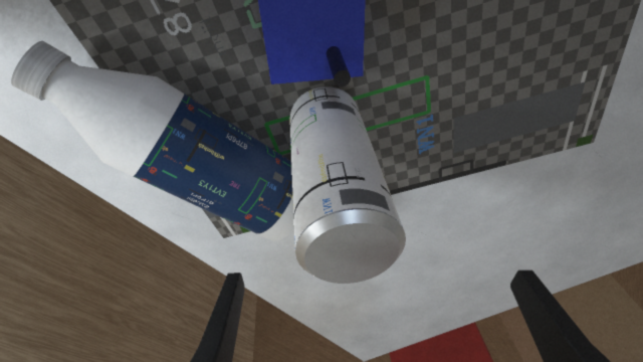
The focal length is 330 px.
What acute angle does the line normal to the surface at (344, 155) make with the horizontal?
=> 0 deg.
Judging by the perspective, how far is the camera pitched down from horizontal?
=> 50 deg.
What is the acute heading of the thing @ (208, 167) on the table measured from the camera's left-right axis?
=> 42 deg.
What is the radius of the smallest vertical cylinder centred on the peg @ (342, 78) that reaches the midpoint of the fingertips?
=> 1.6 in.
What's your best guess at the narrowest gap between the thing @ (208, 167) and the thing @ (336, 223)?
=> 0.4 in.
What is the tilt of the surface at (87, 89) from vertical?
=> 39 deg.
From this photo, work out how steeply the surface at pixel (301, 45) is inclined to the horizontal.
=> 0 deg.
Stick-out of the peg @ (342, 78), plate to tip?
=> 1.6 in.
